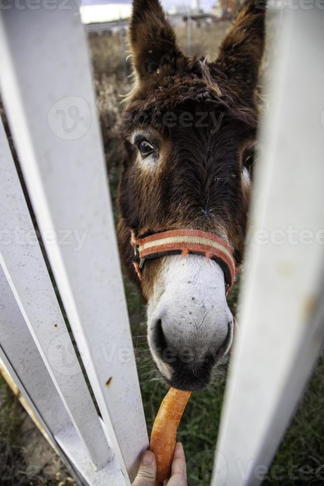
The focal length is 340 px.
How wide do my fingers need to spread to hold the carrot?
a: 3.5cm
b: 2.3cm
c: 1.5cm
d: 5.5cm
a
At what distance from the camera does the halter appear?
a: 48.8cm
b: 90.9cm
a
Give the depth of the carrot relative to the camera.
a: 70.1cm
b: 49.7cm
b
